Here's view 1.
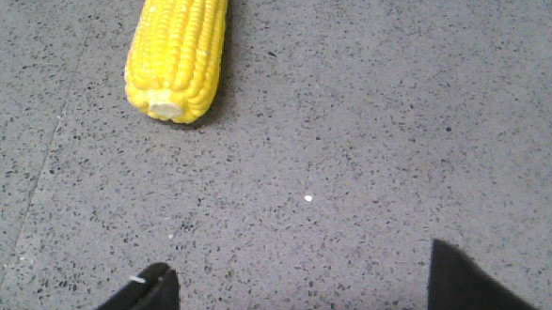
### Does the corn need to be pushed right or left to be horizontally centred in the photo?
right

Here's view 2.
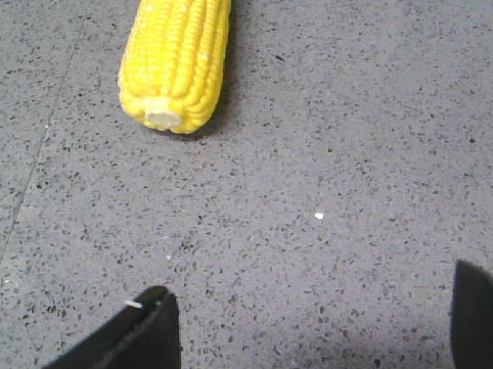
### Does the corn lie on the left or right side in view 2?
left

